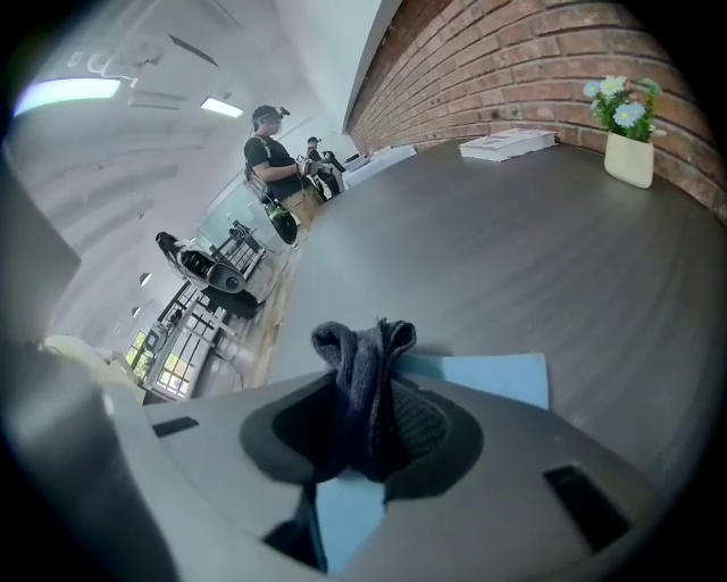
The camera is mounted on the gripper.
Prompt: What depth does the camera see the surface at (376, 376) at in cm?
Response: Roughly 9.0 cm.

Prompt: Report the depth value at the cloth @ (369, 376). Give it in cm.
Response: Roughly 8.7 cm.

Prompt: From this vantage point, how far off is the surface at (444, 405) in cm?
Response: Roughly 6.0 cm.

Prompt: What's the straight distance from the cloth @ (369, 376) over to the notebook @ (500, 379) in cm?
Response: Roughly 8.2 cm.

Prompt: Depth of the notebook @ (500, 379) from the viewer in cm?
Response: Roughly 8.2 cm.

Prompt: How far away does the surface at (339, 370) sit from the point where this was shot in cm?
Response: Roughly 9.3 cm.

